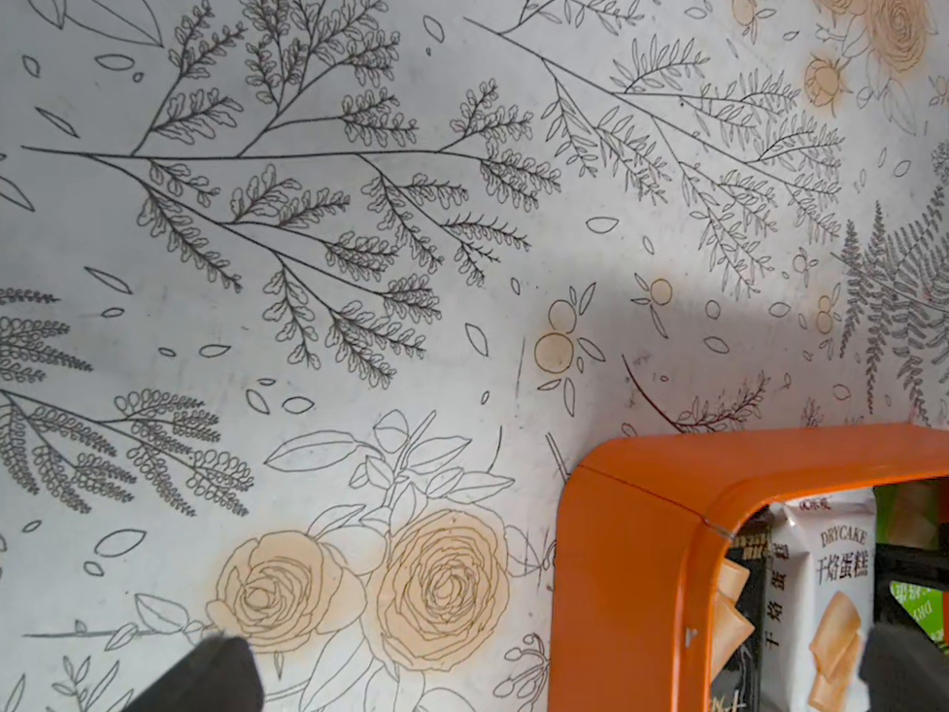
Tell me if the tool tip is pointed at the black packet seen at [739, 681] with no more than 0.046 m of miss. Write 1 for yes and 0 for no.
0
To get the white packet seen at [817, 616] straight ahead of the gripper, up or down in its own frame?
It's down in the gripper's frame.
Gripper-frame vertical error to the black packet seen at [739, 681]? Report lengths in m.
Shift 0.081 m down.
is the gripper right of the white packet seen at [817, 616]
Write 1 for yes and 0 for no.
0
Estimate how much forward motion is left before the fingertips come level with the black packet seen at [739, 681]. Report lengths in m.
That'd be 0.052 m.
